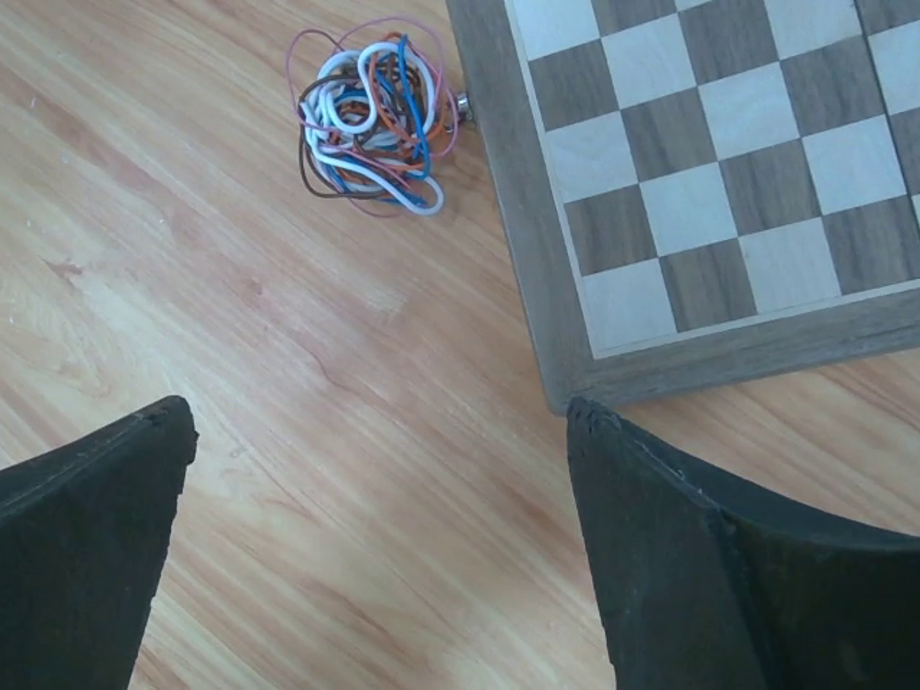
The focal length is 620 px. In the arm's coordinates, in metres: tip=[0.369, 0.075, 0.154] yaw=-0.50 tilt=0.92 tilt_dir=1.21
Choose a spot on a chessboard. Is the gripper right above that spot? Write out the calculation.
Chessboard: at (748, 150)
Going straight down, the gripper lands at: (441, 390)
Error right in the picture ~ 0.124 m
Error up in the picture ~ 0.095 m
Picture right, in the arm's axes = (cos(yaw), sin(yaw)) = (cos(-0.50), sin(-0.50)) = (0.878, -0.479)
Picture up, in the arm's axes = (-sin(yaw), cos(yaw)) = (0.479, 0.878)
Move = error right * picture right + error up * picture up = 0.124 * (0.878, -0.479) + 0.095 * (0.479, 0.878) = (0.154, 0.024) m
New position = tip + move = (0.369, 0.075) + (0.154, 0.024) = (0.523, 0.099) m
Distance to move = sqrt(0.154**2 + 0.024**2) = 0.156 m
Lined up (within 0.02 m)? 0.156 >= 0.02, so no
